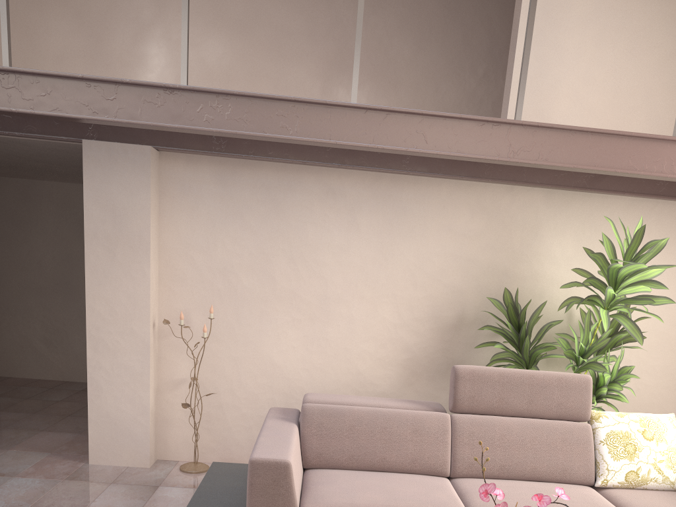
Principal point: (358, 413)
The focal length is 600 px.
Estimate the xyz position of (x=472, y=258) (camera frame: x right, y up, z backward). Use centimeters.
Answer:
(76, 103, -399)

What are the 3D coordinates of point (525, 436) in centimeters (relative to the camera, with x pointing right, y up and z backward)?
(90, -12, -321)

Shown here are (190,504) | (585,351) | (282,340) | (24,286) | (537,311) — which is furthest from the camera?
(24,286)

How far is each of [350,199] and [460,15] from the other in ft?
8.94

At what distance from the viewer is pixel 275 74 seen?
5.32 metres

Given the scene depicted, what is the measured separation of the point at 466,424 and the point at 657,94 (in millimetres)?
2639

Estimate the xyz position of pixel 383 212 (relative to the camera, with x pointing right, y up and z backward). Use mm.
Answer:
(163, 1311, -3899)

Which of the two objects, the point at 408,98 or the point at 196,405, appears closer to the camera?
the point at 196,405

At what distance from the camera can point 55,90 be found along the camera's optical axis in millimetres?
3007

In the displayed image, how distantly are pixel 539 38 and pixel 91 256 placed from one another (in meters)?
3.13

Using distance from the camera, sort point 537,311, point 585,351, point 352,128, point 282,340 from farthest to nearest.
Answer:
point 282,340
point 537,311
point 585,351
point 352,128

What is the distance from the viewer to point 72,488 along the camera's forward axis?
3579 mm

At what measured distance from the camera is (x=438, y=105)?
5441 mm

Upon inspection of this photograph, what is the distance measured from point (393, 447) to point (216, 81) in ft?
13.4

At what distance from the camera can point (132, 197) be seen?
11.9ft

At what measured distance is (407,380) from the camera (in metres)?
4.17

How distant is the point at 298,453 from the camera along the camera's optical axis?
2.92 m

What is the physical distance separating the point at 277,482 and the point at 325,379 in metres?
1.66

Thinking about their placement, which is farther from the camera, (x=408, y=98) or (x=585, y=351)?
(x=408, y=98)

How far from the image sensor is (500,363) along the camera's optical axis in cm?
417

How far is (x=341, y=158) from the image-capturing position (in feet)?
12.4

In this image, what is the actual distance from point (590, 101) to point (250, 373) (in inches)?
113
